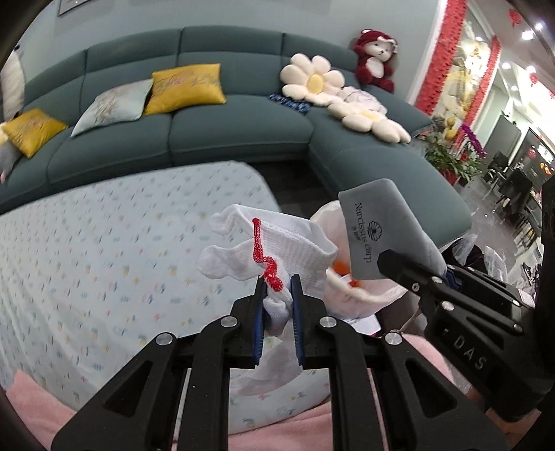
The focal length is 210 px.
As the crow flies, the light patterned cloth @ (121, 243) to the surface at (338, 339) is 0.433 m.
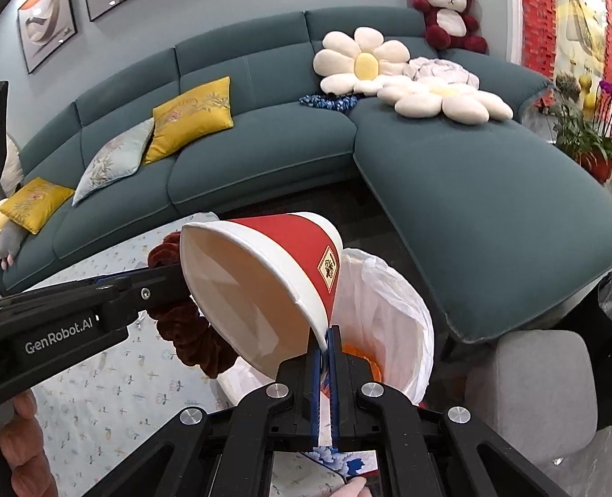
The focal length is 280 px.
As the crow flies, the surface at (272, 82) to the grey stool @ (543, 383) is 1.507 m.
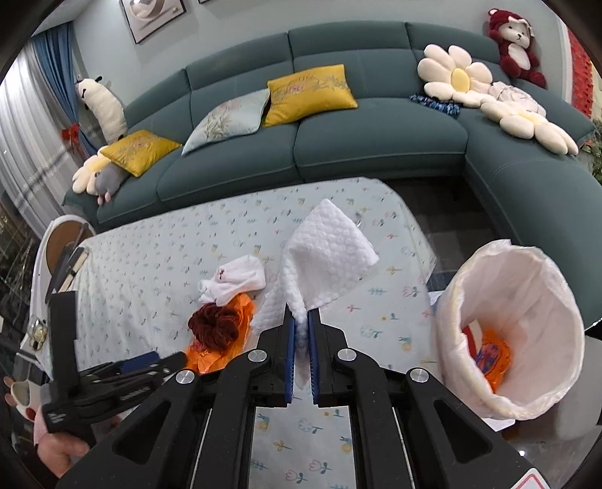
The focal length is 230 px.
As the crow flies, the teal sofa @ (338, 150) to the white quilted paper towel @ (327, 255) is 0.771 m.
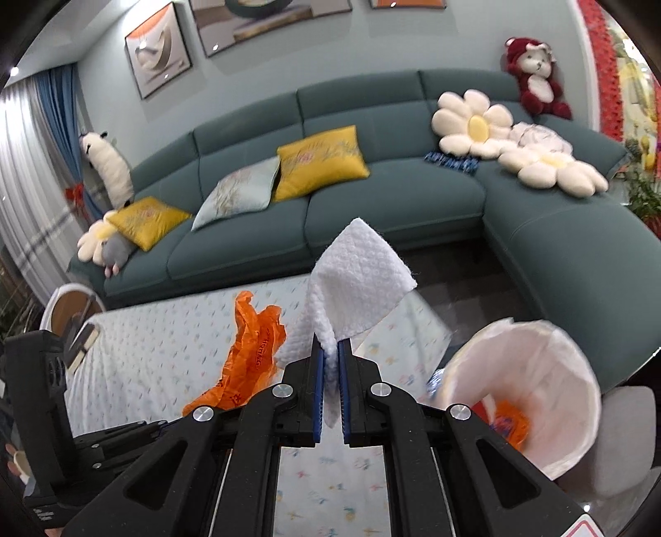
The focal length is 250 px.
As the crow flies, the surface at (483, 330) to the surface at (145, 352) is 0.732 m.
